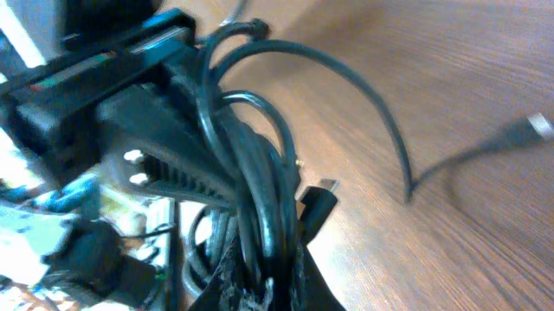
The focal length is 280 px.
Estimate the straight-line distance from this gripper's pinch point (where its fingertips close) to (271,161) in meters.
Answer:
0.034

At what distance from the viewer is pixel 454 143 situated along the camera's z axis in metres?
0.285

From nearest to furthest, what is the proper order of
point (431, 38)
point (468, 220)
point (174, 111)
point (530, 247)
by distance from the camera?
point (174, 111)
point (530, 247)
point (468, 220)
point (431, 38)

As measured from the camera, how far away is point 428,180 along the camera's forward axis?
279mm

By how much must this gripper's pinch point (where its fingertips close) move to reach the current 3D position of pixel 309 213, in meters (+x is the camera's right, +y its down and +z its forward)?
(0.015, -0.009, 0.025)

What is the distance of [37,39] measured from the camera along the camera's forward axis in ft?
0.395

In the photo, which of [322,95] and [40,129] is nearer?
[40,129]

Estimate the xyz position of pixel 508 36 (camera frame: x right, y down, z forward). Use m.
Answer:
(0.270, -0.136, 0.322)

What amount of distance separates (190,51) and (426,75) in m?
0.340

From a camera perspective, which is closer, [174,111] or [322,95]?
[174,111]

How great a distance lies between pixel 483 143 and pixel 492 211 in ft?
0.233

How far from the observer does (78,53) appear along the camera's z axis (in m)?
0.111

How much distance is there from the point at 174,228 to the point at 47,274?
0.210m

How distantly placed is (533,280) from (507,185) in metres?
0.076

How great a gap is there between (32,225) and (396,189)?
40.5 cm

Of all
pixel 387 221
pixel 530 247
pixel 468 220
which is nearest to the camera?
pixel 530 247

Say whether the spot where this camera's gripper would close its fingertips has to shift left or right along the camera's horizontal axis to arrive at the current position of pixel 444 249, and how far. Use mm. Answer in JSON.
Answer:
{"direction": "right", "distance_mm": 143}

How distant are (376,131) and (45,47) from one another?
33.2 centimetres

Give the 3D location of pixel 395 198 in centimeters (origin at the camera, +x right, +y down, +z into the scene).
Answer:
(12.5, 4.6, 29.0)

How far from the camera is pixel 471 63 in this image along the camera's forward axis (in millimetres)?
331

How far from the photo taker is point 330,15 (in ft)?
2.169

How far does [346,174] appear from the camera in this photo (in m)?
0.349

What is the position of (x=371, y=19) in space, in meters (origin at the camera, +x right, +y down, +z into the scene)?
(0.185, -0.258, 0.534)

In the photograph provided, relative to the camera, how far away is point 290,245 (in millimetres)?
87

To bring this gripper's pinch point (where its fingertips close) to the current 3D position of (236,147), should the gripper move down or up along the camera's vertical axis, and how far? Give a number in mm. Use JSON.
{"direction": "up", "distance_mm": 37}

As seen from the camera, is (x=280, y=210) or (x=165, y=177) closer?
(x=280, y=210)

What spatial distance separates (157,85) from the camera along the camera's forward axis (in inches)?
4.84
